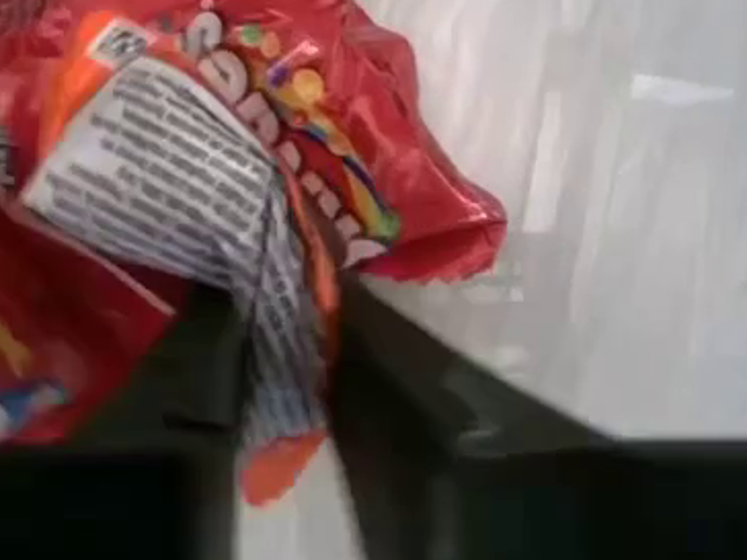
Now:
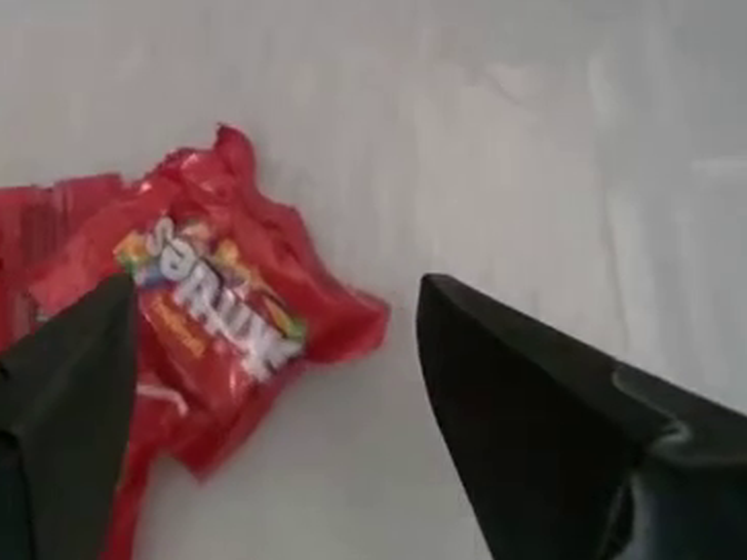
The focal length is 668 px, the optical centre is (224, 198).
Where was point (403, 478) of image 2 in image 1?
hidden
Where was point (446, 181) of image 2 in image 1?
[628, 53]
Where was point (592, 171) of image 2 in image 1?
out of view
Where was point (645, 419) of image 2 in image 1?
on the gripper
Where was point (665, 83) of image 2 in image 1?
out of view
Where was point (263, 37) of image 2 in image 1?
out of view
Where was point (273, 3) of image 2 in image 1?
out of view
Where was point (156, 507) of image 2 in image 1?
hidden
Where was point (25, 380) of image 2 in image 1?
on the gripper
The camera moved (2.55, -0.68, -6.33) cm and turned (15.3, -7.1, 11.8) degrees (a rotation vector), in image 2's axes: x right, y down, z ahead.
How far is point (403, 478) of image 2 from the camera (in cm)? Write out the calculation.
Match in image 1: hidden, so can't triangulate
Estimated depth ≈ 16.6 cm
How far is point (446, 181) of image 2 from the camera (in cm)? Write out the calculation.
Match in image 1: (628, 53)
Lens distortion: small
Corrected for the turn = (628, 53) rotated by (-15.3, 7.1, -11.8) degrees = (708, 137)
Parallax in x = 708 − 446 = 262 px
Pixels from centre = 708 − 224 = 484 px
Depth = (focal length × move right − pixels from centre × move ahead) ÷ parallax = (668 × 2.55 − 484 × (-6.33)) ÷ 262 = (1703.4 − (-3063.72)) ÷ 262 = 4767.12 ÷ 262 = 18.2 cm
